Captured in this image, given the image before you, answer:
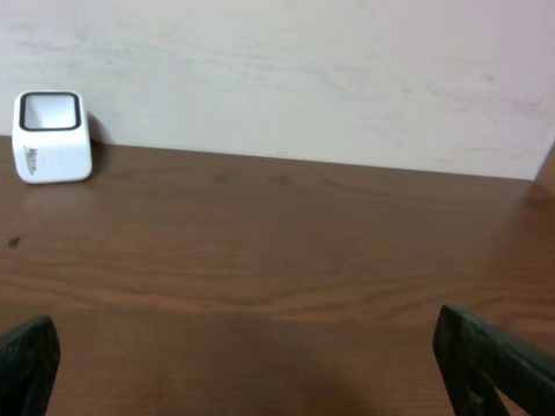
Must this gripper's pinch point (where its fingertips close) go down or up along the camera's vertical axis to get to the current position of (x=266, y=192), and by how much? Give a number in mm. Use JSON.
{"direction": "up", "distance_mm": 56}

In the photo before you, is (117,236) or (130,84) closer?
(117,236)

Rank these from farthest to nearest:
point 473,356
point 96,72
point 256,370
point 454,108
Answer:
point 454,108 > point 96,72 > point 256,370 > point 473,356

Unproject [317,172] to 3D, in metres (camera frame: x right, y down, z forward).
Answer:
(0.060, -0.054, 0.587)

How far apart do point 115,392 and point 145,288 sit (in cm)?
9.9

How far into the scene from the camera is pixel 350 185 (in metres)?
0.563

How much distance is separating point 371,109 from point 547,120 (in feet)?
0.912

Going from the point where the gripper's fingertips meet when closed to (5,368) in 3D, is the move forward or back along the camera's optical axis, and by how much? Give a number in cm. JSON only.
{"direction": "back", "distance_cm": 2.4}

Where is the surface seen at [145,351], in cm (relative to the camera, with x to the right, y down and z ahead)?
(-9.8, 10.6, 26.8)

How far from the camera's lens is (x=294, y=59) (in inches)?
21.08

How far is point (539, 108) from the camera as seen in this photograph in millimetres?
610

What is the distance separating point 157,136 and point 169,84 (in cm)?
8.4

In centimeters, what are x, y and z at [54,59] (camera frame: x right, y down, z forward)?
(-31.6, -21.1, 49.9)

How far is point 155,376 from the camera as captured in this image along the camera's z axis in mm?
252

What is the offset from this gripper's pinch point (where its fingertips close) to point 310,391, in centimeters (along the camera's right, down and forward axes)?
(3.3, 9.3, 17.1)

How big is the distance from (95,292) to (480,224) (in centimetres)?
47.3

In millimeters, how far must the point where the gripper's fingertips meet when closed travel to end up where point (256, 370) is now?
196

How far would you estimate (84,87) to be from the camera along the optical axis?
1.715ft

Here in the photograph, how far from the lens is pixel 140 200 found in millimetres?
445

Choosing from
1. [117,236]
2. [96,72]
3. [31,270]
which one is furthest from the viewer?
[96,72]

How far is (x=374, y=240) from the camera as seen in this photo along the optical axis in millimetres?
446

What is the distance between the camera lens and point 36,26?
18.72 inches

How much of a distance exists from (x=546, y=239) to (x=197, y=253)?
440 millimetres

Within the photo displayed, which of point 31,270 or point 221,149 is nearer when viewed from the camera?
point 31,270

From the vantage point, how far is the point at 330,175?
1.922 ft

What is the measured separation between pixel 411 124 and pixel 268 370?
0.464m

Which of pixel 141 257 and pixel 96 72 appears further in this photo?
pixel 96 72
